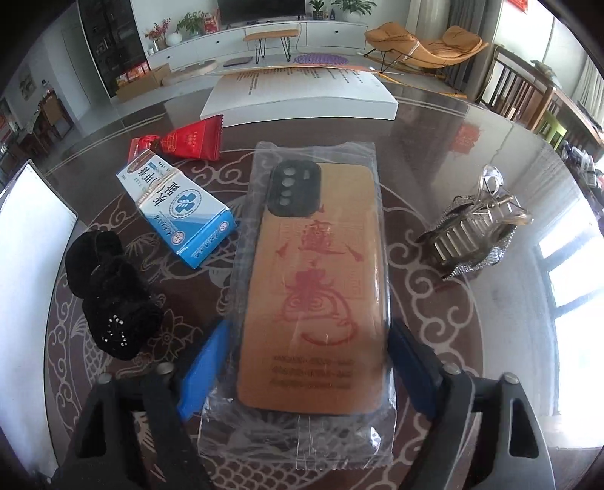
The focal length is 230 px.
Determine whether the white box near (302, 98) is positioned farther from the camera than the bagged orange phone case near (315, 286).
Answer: yes
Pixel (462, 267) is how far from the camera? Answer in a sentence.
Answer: Its depth is about 0.116 metres.
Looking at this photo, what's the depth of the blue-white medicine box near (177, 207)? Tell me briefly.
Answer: Somewhere near 0.129 metres.
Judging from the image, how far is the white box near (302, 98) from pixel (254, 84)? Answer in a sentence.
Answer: My estimate is 0.071 metres.
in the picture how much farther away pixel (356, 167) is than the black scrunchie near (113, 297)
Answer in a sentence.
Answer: It's 0.065 metres farther away.
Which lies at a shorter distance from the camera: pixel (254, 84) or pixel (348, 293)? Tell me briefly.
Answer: pixel (348, 293)
